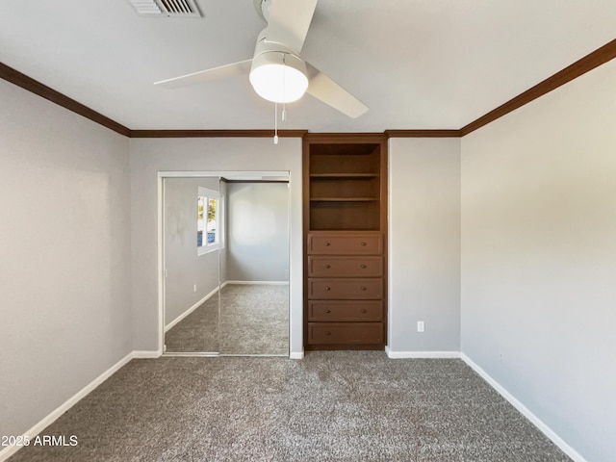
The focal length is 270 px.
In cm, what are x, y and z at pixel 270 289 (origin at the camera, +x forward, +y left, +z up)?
(332, 45, -71)

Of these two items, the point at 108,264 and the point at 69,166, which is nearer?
the point at 69,166

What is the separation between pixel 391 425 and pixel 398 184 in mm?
2207

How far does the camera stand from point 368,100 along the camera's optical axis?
2.19 meters

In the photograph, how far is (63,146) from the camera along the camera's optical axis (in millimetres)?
2150

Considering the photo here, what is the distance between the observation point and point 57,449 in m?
1.79

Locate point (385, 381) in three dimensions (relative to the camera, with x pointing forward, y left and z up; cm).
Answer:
(254, -72, -141)

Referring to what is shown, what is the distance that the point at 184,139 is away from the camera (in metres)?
2.97

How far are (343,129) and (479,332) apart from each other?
247cm

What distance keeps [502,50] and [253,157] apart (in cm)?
225

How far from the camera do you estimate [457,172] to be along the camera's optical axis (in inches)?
116

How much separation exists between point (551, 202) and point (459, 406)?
1715 millimetres

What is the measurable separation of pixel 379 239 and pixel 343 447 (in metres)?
1.91

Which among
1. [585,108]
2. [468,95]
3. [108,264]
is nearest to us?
[585,108]

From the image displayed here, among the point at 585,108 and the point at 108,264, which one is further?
the point at 108,264

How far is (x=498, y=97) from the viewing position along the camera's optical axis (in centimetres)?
213

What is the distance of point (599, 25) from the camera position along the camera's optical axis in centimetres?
134

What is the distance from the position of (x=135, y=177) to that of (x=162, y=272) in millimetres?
1090

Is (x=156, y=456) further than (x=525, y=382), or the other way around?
(x=525, y=382)

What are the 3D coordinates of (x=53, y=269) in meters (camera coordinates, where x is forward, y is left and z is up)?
(2.06, 1.93, -0.30)

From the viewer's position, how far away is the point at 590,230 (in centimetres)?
164

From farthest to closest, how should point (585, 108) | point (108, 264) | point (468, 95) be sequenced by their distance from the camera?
point (108, 264) → point (468, 95) → point (585, 108)

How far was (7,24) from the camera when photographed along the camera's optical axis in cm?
134
